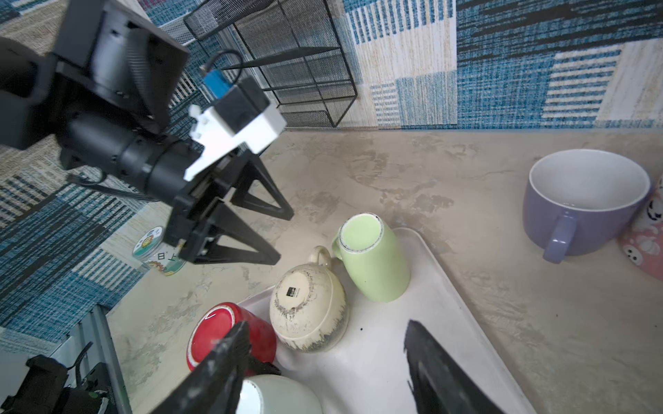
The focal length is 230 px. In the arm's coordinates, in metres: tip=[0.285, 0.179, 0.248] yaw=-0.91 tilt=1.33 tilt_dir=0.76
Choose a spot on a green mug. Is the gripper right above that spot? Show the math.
Green mug: pixel (364, 245)
Where the gripper would land: below the image
Gap right in the image ≈ 0.000 m
Gap up in the image ≈ 0.135 m
Image right, in the arm's axes = (cos(yaw), sin(yaw)) = (cos(-0.91), sin(-0.91)) = (0.614, -0.790)
Image up, in the arm's axes = (-sin(yaw), cos(yaw)) = (0.790, 0.614)
Move = gap right · image right + gap up · image up = 0.000 · (0.614, -0.790) + 0.135 · (0.790, 0.614) = (0.107, 0.083) m
New position = tip + move = (0.285, 0.179) + (0.107, 0.083) = (0.392, 0.262) m
Length of the move = √(0.107² + 0.083²) = 0.135 m
Lined up (within 0.02 m)? 0.135 ≥ 0.02, so no
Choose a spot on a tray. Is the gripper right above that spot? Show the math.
Tray: pixel (357, 377)
Where the gripper would land: below the image
Gap right in the image ≈ -0.052 m
Gap up in the image ≈ 0.042 m
Image right, in the arm's axes = (cos(yaw), sin(yaw)) = (cos(-0.91), sin(-0.91)) = (0.614, -0.790)
Image up, in the arm's axes = (-sin(yaw), cos(yaw)) = (0.790, 0.614)
Move = gap right · image right + gap up · image up = -0.052 · (0.614, -0.790) + 0.042 · (0.790, 0.614) = (0.001, 0.067) m
New position = tip + move = (0.285, 0.179) + (0.001, 0.067) = (0.286, 0.246) m
Length of the move = √(0.001² + 0.067²) = 0.067 m
Lined up (within 0.02 m)? 0.067 ≥ 0.02, so no
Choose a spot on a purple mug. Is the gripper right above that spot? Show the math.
Purple mug: pixel (588, 187)
Where the gripper would land: below the image
Gap right in the image ≈ 0.274 m
Gap up in the image ≈ 0.188 m
Image right, in the arm's axes = (cos(yaw), sin(yaw)) = (cos(-0.91), sin(-0.91)) = (0.614, -0.790)
Image up, in the arm's axes = (-sin(yaw), cos(yaw)) = (0.790, 0.614)
Move = gap right · image right + gap up · image up = 0.274 · (0.614, -0.790) + 0.188 · (0.790, 0.614) = (0.317, -0.101) m
New position = tip + move = (0.285, 0.179) + (0.317, -0.101) = (0.602, 0.078) m
Length of the move = √(0.317² + (-0.101)²) = 0.333 m
Lined up (within 0.02 m)? 0.333 ≥ 0.02, so no
